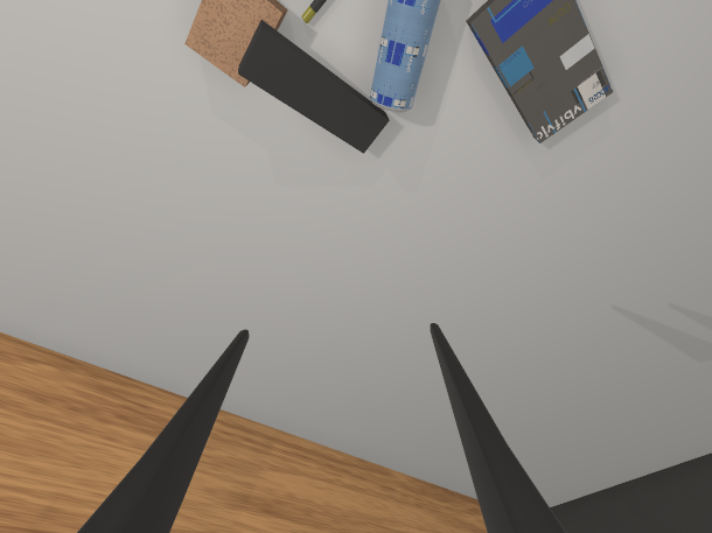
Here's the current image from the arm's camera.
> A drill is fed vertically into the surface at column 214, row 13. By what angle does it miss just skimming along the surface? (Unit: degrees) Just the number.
90
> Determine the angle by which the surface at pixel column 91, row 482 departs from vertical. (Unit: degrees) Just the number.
0
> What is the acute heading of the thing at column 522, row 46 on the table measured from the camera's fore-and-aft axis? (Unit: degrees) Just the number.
43
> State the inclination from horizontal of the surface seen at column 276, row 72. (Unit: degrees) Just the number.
14
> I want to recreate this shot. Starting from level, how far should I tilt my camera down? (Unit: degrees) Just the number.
52
